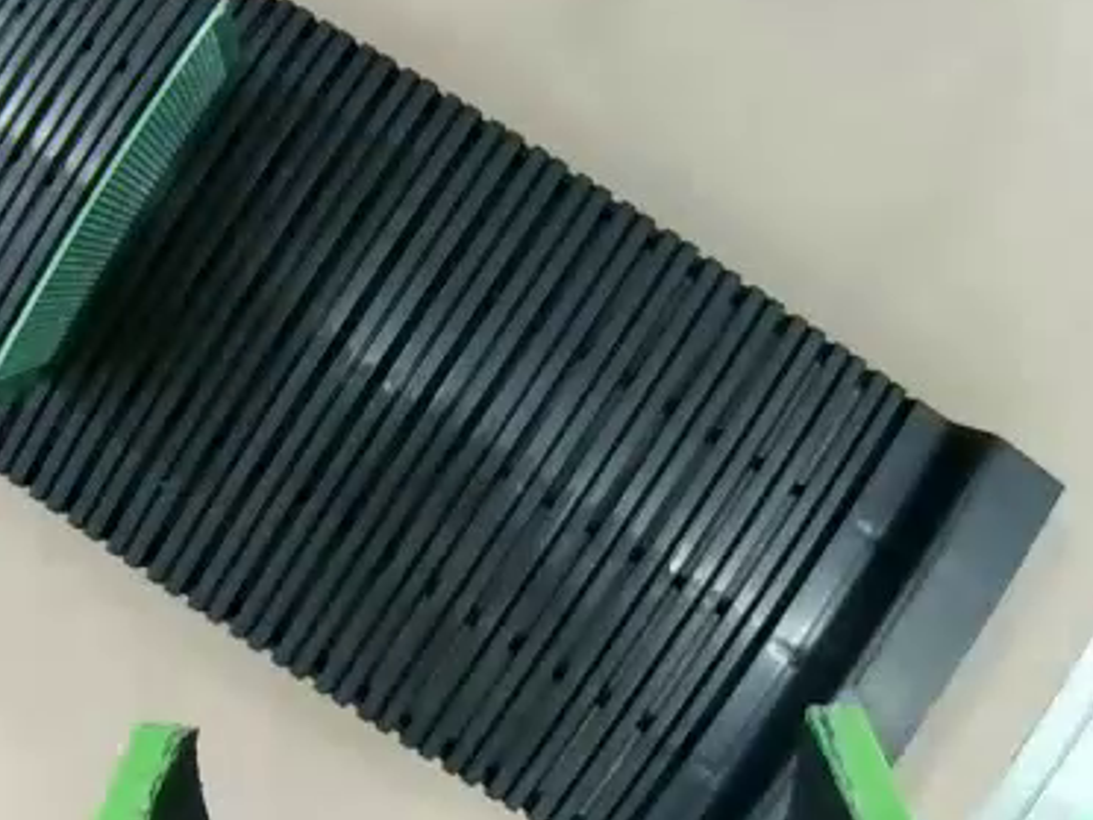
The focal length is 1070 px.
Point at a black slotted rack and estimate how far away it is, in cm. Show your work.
Location: (403, 398)
Edges: (173, 589), (478, 115)
Size in pixels = √((478 − 173)² + (589 − 115)²) = 564 px
True size ≈ 17.2 cm
Distance from the camera = focal length × true size ÷ size in pixels = 1070 × 17.2 ÷ 564 = 32.6 cm
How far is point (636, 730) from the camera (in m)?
0.319
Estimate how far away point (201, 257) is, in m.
0.312
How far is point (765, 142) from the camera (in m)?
0.334
